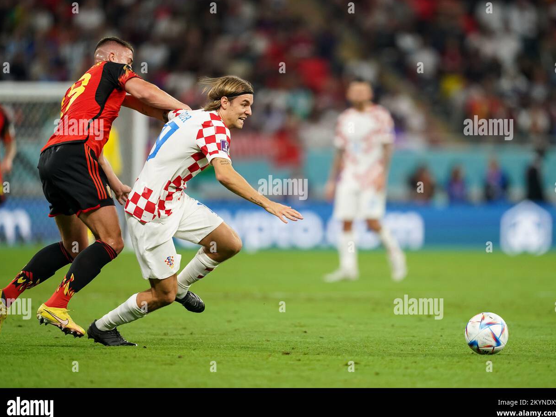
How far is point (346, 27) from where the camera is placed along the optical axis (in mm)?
23494

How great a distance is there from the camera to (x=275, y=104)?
20315 mm

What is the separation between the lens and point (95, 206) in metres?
6.07

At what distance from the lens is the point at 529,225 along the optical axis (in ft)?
56.2

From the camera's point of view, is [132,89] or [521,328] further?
[521,328]

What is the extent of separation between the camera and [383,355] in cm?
598

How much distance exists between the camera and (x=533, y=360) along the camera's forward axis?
5821 millimetres

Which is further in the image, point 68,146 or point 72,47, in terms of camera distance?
point 72,47

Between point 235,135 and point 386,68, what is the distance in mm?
6467

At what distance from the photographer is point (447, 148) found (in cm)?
1801

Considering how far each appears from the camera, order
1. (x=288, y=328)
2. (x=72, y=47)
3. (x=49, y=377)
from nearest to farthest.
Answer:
1. (x=49, y=377)
2. (x=288, y=328)
3. (x=72, y=47)

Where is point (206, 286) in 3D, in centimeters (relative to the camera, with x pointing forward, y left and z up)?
(1100, 91, -100)

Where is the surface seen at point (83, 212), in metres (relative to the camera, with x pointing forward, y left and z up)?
(6.07, 1.37, -0.03)

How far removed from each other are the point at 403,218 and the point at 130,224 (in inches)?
466

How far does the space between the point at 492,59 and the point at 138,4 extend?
933 centimetres

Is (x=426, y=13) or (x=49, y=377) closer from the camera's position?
(x=49, y=377)

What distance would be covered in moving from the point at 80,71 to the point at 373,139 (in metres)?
9.69

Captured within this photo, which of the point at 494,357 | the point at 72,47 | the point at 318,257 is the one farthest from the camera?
the point at 72,47

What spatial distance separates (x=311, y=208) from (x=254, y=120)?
11.9 feet

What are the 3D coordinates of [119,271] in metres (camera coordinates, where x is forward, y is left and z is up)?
(12.60, 2.32, -0.93)

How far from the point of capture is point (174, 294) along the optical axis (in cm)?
600

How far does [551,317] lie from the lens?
326 inches

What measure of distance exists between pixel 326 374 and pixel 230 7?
61.6 ft
